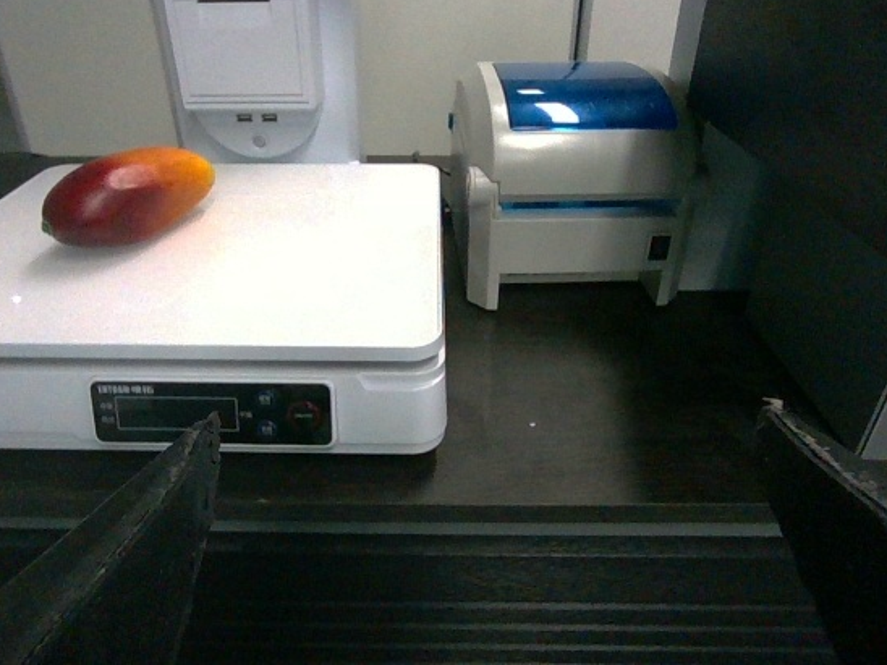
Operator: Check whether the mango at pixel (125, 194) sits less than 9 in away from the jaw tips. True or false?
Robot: False.
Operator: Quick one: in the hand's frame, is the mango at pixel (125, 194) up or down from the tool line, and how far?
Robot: 3.4 in down.
